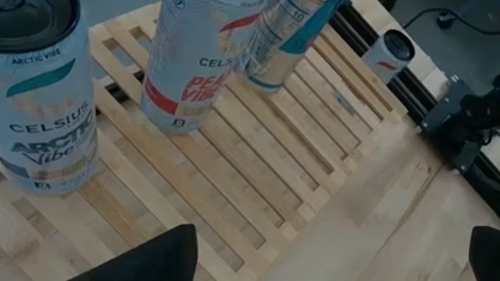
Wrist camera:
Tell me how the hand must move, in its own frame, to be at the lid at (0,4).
About 128 mm to the left, 68 mm up and 64 mm forward.
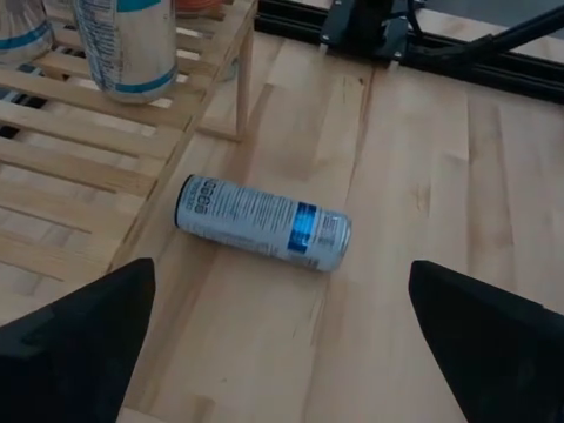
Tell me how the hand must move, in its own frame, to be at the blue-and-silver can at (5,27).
About 165 mm to the left, 85 mm up and 159 mm forward.
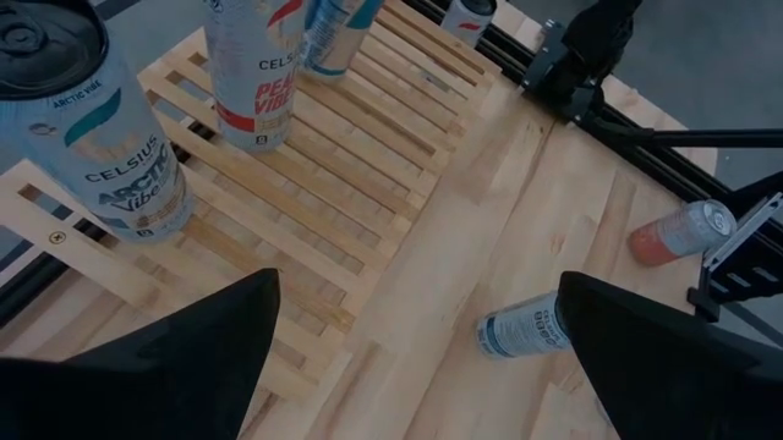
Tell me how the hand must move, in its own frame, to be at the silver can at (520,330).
About 119 mm to the right, 186 mm down and 248 mm forward.
